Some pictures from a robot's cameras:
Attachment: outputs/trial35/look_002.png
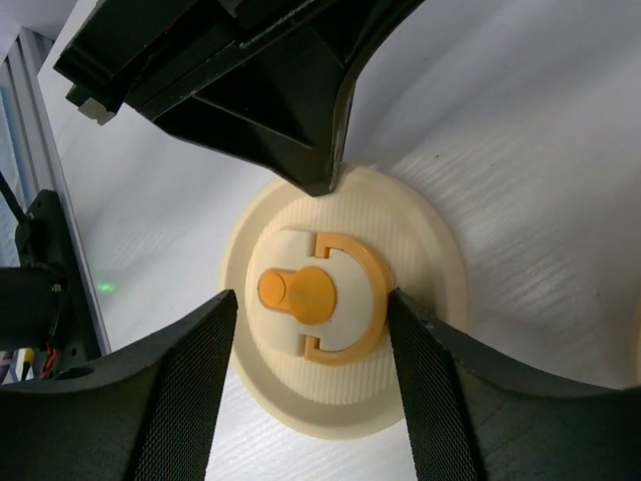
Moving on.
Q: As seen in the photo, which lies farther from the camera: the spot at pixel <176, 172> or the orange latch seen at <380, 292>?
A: spot at pixel <176, 172>
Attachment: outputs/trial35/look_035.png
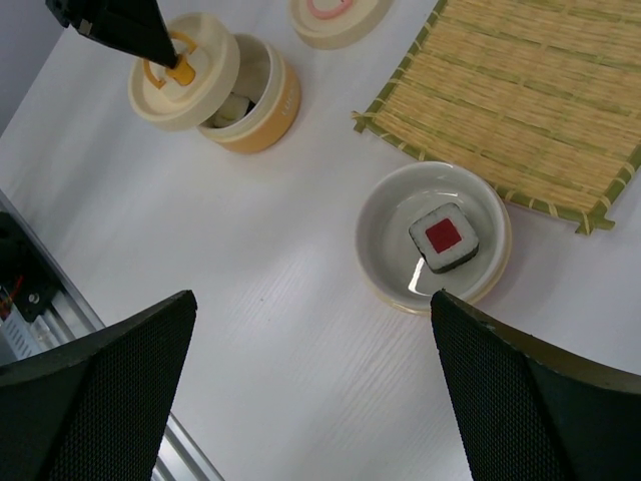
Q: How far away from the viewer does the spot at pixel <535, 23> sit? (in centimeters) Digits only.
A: 33
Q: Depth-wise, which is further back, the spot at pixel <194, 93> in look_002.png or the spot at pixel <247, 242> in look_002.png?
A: spot at pixel <247, 242> in look_002.png
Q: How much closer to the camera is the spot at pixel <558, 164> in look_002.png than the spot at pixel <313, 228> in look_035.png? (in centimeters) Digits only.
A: 25
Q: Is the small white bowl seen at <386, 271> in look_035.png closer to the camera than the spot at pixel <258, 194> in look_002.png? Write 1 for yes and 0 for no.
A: 0
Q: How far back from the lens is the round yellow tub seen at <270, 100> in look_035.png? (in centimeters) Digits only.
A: 38
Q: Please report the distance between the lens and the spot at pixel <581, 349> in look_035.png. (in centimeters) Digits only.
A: 28
